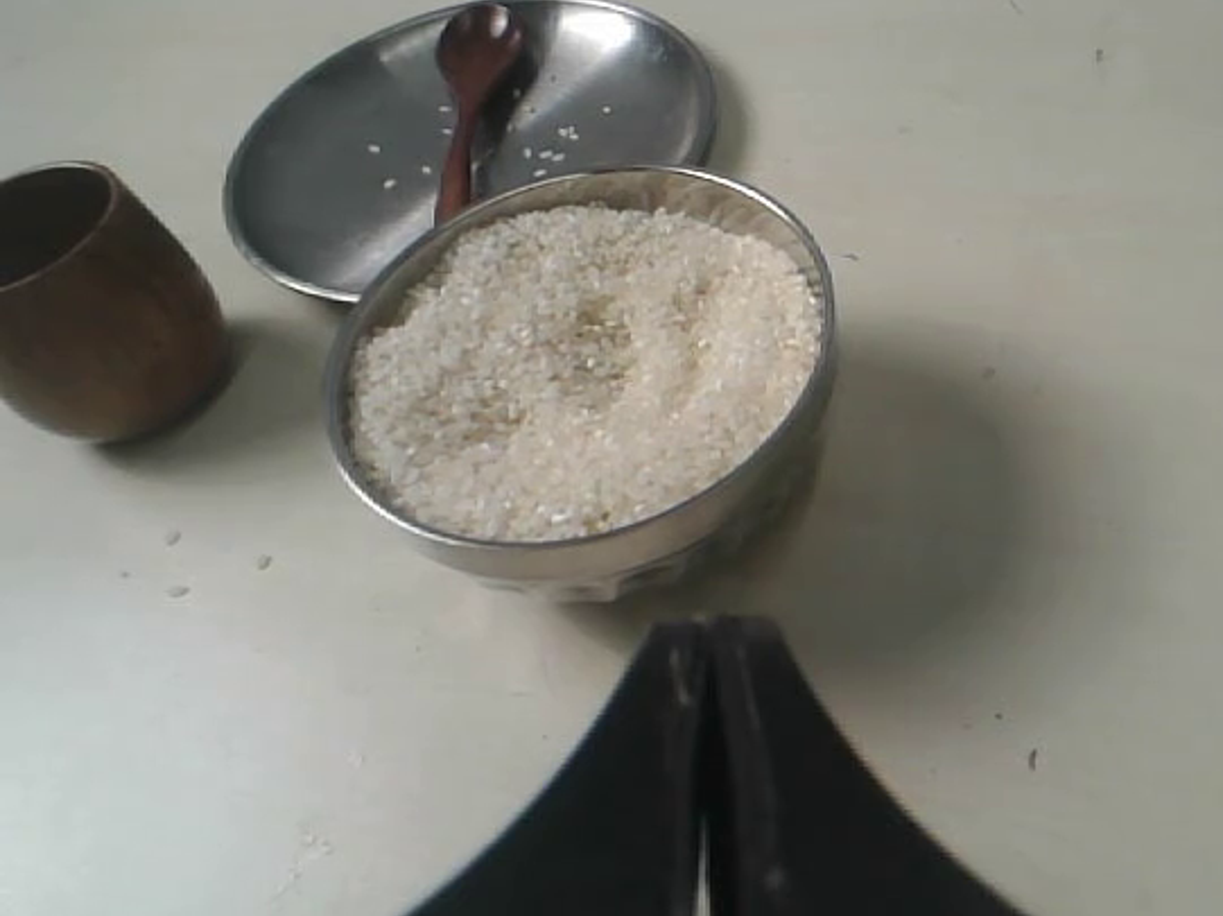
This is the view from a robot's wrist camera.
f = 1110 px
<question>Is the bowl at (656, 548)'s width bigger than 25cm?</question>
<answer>no</answer>
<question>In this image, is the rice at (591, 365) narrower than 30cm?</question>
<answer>yes</answer>
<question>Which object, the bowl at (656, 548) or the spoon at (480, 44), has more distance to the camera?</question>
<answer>the spoon</answer>
